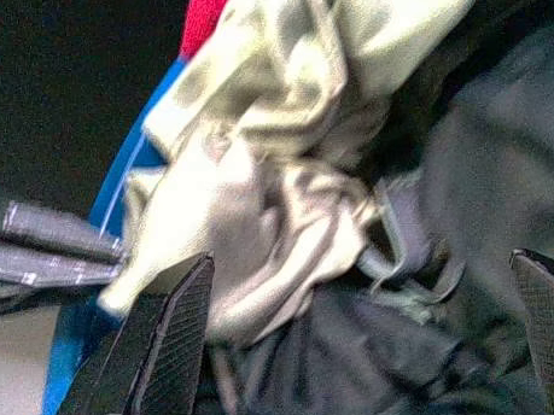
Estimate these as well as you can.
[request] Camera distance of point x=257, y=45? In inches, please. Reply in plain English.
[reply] Point x=257, y=45 has a depth from the camera of 6.4 inches.
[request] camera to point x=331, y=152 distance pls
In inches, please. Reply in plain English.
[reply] From the lens, point x=331, y=152 is about 6.6 inches away.
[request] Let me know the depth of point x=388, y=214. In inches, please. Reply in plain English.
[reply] Point x=388, y=214 lies at roughly 6.2 inches from the camera.
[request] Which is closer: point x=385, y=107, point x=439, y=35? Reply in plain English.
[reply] Comparing point x=385, y=107 and point x=439, y=35, the smaller distance from the camera belongs to point x=439, y=35.
